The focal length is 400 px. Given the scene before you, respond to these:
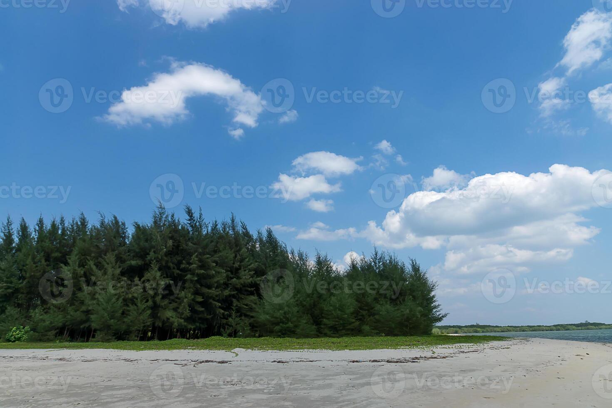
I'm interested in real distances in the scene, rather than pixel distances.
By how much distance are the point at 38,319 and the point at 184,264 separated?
489 inches

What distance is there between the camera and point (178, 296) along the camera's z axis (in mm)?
35500

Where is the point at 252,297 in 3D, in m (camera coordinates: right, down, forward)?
(-5.42, 9.47, 40.12)

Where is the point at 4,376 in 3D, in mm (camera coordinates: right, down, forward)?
(-9227, 5292, 12117)

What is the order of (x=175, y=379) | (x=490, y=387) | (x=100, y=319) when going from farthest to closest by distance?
(x=100, y=319) > (x=175, y=379) > (x=490, y=387)

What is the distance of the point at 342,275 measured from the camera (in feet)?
153

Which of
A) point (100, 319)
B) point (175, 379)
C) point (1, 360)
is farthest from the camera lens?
point (100, 319)

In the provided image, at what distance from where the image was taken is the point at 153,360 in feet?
54.1

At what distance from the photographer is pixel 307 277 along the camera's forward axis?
1593 inches

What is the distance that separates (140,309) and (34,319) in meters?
9.62

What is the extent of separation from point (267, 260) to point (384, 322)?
14465mm

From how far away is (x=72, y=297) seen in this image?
3494cm

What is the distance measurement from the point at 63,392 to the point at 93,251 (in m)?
32.1

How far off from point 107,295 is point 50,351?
970 centimetres

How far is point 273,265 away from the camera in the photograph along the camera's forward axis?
44.6 meters

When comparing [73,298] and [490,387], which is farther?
[73,298]

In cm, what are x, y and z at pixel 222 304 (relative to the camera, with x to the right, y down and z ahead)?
(-838, 1000, 3956)

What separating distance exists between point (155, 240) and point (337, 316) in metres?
18.5

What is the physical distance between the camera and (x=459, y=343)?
26.6 metres

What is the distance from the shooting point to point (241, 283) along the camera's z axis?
40.9 meters

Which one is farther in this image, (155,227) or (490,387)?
(155,227)

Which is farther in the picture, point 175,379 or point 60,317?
point 60,317

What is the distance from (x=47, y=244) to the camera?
3853 cm
